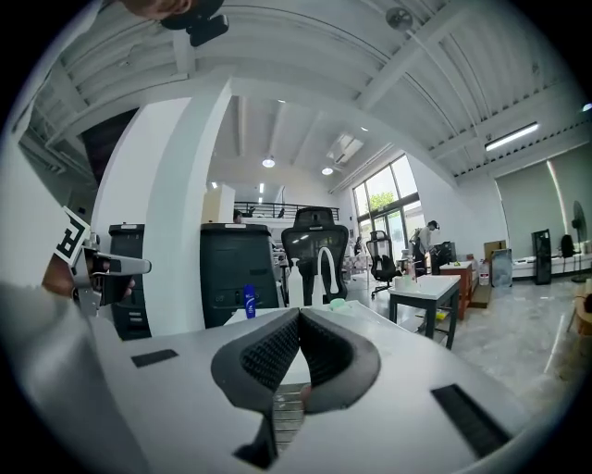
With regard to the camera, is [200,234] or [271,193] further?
[271,193]

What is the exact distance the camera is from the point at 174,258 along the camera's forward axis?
0.49m

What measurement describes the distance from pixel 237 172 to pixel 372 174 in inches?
262.09

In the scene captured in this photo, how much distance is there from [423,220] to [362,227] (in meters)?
3.04

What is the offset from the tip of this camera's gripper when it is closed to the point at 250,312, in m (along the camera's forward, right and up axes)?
(0.542, -0.247, -0.325)

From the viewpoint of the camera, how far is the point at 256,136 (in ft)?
17.55

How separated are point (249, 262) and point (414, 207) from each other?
575.8 cm

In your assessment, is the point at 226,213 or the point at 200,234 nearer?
the point at 200,234

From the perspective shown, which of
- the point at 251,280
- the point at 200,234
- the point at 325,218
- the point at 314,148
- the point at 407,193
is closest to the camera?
the point at 200,234

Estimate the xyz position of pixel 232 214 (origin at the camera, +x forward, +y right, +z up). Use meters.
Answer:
(2.036, -1.043, 0.381)

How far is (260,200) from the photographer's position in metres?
6.99

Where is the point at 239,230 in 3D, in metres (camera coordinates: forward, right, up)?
(0.898, -0.409, 0.053)

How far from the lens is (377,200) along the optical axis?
5.78 meters

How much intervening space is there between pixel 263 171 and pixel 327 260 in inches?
280.97

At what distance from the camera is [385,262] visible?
214.0cm

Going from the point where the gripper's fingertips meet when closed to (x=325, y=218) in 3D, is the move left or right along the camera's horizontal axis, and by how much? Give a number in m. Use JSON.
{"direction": "right", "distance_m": 0.203}

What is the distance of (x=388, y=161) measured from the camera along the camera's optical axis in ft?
15.98

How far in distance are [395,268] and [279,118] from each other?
19.892 ft

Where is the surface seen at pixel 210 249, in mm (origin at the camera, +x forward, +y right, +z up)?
(826, -586, -70)

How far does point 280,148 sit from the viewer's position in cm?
600.2

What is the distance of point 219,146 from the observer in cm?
539.6

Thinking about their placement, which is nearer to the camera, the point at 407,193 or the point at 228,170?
the point at 407,193

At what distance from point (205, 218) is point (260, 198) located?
5408 millimetres

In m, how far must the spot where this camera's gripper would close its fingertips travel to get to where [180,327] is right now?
0.71

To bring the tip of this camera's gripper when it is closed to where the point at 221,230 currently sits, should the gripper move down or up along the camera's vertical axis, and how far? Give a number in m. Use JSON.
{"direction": "up", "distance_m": 0.104}

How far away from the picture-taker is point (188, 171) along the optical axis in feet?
1.79

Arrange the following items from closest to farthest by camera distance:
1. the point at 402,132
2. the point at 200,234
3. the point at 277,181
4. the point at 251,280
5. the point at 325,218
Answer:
the point at 200,234 < the point at 251,280 < the point at 325,218 < the point at 402,132 < the point at 277,181
